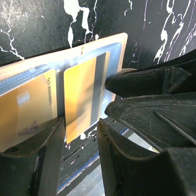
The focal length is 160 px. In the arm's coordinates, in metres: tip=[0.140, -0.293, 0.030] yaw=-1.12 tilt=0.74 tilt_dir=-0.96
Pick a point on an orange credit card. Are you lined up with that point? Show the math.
Orange credit card: pixel (80, 90)
Going straight down, the gripper lands at: (75, 115)
Offset right in the image ≈ 0.008 m
Offset up in the image ≈ 0.026 m
Image right, in the arm's axes = (cos(yaw), sin(yaw)) = (cos(-1.12), sin(-1.12)) = (0.436, -0.900)
Image up, in the arm's axes = (-sin(yaw), cos(yaw)) = (0.900, 0.436)
Move = offset right × image right + offset up × image up = 0.008 × (0.436, -0.900) + 0.026 × (0.900, 0.436) = (0.027, 0.004) m
Target = tip + move = (0.140, -0.293) + (0.027, 0.004) = (0.167, -0.289) m
Length of the move = √(0.027² + 0.004²) = 0.027 m
Lined up (within 0.02 m)? 0.027 ≥ 0.02, so no
